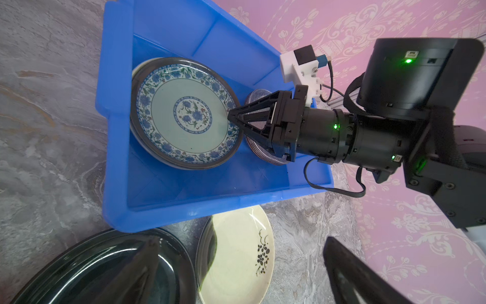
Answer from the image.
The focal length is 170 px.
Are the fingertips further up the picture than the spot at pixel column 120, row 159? No.
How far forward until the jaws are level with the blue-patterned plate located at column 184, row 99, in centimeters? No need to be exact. Approx. 18 centimeters.
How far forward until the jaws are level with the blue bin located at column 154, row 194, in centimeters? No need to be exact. Approx. 10 centimeters.
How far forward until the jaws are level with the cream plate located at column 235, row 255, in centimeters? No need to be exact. Approx. 10 centimeters.
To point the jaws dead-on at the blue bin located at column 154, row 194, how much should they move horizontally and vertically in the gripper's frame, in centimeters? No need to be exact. The alignment correction needed for the blue bin located at column 154, row 194 in the gripper frame is 10 centimeters to the left and 5 centimeters down.
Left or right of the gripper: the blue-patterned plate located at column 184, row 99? Pretty sure it's left.
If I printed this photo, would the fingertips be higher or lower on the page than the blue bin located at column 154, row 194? In the photo, the fingertips appear lower than the blue bin located at column 154, row 194.
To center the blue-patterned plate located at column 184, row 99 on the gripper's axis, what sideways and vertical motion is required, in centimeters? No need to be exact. The gripper should go 8 centimeters to the left and 4 centimeters up.
